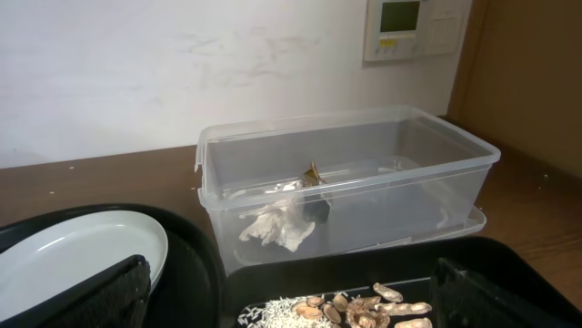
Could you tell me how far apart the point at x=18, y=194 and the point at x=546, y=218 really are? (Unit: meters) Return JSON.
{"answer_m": 0.798}
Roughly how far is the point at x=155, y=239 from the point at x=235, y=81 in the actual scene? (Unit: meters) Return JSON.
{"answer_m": 0.349}
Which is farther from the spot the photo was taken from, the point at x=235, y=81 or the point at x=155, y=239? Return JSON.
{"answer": "point at x=235, y=81"}
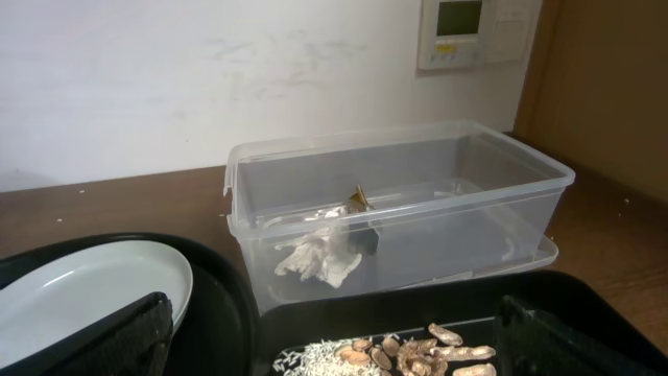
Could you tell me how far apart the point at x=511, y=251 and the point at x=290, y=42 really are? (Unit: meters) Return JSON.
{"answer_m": 0.446}
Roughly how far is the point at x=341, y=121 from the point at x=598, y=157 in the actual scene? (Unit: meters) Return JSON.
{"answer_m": 0.457}
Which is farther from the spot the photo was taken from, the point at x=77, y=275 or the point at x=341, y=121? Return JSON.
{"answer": "point at x=341, y=121"}
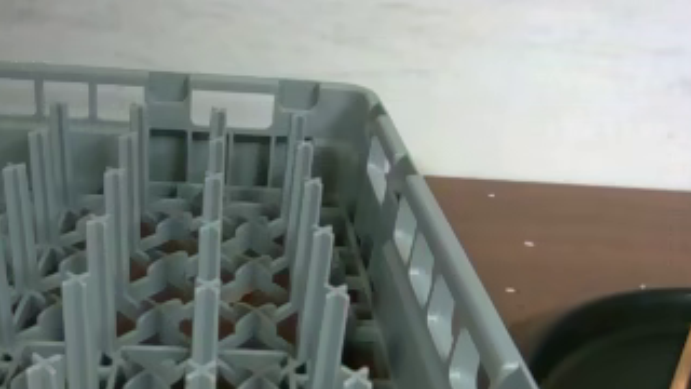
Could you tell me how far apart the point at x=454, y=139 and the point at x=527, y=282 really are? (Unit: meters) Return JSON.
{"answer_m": 0.187}
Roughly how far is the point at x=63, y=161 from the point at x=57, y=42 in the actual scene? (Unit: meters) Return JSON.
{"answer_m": 0.144}
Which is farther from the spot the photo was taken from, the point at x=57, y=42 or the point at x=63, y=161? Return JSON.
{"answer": "point at x=57, y=42"}
